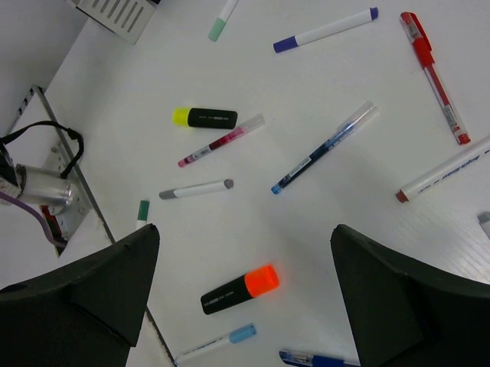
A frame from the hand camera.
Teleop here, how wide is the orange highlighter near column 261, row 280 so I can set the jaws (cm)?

2.6cm

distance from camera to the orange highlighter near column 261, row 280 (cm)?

32.5cm

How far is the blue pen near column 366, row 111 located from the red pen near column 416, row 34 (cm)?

8.6cm

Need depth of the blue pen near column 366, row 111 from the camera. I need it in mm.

310mm

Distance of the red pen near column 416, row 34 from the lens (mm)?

292mm

